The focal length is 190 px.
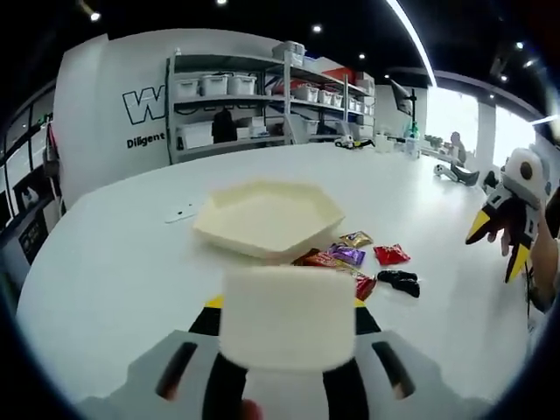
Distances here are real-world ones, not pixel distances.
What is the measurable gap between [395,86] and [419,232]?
6.405ft

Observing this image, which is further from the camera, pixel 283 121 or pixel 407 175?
pixel 283 121

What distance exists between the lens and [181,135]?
173.9cm

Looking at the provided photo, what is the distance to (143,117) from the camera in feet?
5.29

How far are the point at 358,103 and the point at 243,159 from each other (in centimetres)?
373.3

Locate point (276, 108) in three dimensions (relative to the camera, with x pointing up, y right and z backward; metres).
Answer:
(1.617, -0.125, -2.661)

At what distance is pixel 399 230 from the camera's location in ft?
0.82

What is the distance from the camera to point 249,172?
535 mm

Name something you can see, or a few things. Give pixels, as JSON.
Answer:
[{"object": "table", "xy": [114, 262]}]

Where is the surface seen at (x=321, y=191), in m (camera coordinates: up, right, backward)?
(0.031, 0.063, -0.305)

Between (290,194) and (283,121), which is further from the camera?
(283,121)

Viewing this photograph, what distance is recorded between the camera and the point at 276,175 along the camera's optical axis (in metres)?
0.51

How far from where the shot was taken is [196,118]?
207.9cm

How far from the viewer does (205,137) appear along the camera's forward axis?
1.84 m

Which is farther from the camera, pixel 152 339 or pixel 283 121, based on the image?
pixel 283 121

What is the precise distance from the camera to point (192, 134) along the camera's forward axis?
5.665 feet

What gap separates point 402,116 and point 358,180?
4895 millimetres

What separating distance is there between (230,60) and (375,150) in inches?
79.46
